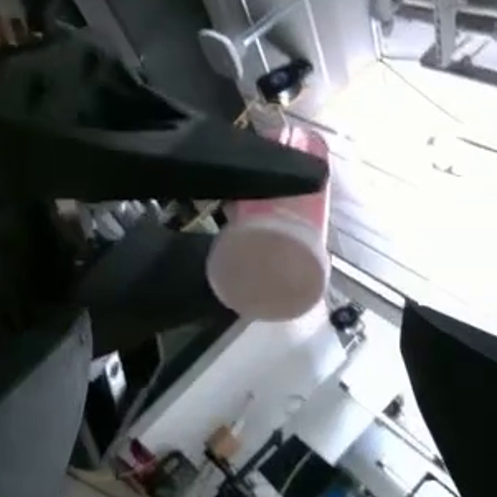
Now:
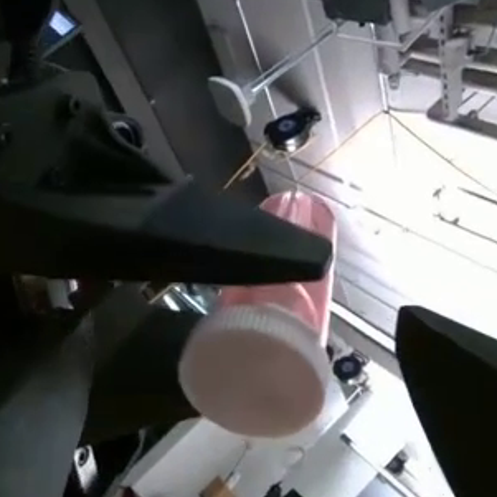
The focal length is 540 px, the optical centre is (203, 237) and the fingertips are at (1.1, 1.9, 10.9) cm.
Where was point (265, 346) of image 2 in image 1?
[280, 242]
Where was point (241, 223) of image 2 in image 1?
[252, 148]
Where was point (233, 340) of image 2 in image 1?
[254, 238]
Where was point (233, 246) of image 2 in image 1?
[247, 166]
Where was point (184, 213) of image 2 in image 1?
[204, 142]
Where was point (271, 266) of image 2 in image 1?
[280, 180]
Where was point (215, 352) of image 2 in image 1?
[239, 249]
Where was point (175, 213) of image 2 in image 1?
[197, 142]
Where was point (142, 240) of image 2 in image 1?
[171, 164]
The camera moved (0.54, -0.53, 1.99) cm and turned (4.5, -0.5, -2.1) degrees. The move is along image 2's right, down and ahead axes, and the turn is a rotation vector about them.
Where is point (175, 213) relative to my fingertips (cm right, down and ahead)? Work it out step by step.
Same point in image 1: (197, 142)
Lens distortion: small
Corrected for the turn = (197, 142) rotated by (-4.5, 0.5, 2.1) degrees = (204, 185)
Shift in x = 204 - 175 = 29 px
Pixels from centre = 204 - 203 = 1 px
Depth = (focal length × move right - pixels from centre × move ahead) / shift = (540 × 0.54 - 1 × 1.99) / 29 = (291.6 - 1.99) / 29 = 289.61 / 29 = 10.0 cm
Right of the camera = (x - centre x) × depth / focal length = (175 - 203) × 10.0 / 540 = -0.5 cm
Down from the camera = (y - centre y) × depth / focal length = (213 - 237) × 10.0 / 540 = -0.4 cm
Offset = (right, down, depth) - fingertips = (-0.5, -0.4, 10.0) - (1.1, 1.9, 10.9) = (-1.6, -2.3, -0.9) cm
Between the fingers? no
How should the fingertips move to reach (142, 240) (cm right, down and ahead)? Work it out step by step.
Same point in image 1: (171, 164)
Lens distortion: small
Corrected for the turn = (171, 164) rotated by (-4.5, 0.5, 2.1) degrees = (178, 206)
Shift in x = 178 - 142 = 36 px
Pixels from centre = 178 - 203 = -25 px
Depth = (focal length × move right - pixels from centre × move ahead) / shift = (540 × 0.54 - (-25) × 1.99) / 36 = (291.6 - (-49.75)) / 36 = 341.35 / 36 = 9.5 cm
Right of the camera = (x - centre x) × depth / focal length = (142 - 203) × 9.5 / 540 = -1.1 cm
Down from the camera = (y - centre y) × depth / focal length = (240 - 237) × 9.5 / 540 = 0.1 cm
Offset = (right, down, depth) - fingertips = (-1.1, 0.1, 9.5) - (1.1, 1.9, 10.9) = (-2.2, -1.8, -1.4) cm
Between the fingers? no
